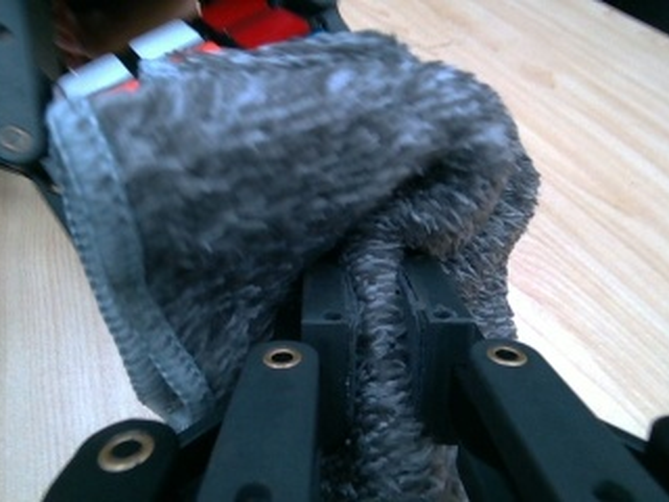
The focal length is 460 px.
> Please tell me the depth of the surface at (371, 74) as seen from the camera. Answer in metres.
That's 0.085 m.
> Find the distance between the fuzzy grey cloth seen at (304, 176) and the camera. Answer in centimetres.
Depth: 8.1 cm.
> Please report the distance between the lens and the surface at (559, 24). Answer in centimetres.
45.2 cm.
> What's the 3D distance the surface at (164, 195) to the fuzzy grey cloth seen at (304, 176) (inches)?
I get 0.9 in.
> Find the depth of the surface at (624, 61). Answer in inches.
Close to 16.0 in.
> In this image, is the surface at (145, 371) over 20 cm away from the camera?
no
